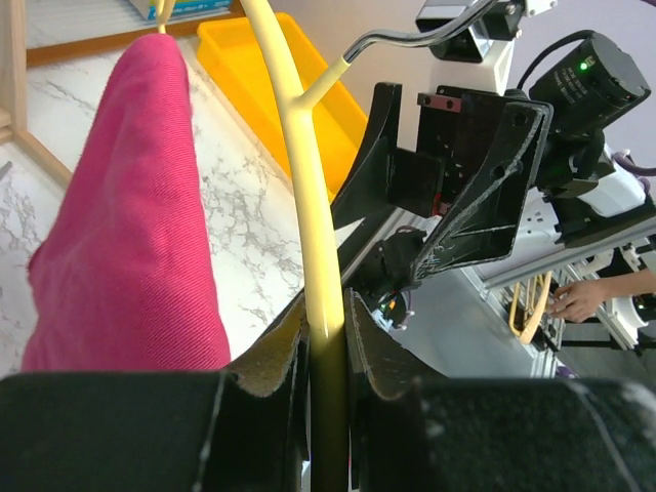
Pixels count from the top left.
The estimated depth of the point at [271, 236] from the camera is 65 cm.
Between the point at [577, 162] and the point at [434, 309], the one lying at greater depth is the point at [434, 309].
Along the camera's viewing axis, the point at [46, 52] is 52 cm out.
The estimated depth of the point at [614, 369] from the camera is 293 cm.
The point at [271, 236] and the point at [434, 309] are 38 cm apart.
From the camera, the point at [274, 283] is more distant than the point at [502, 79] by 36 cm.
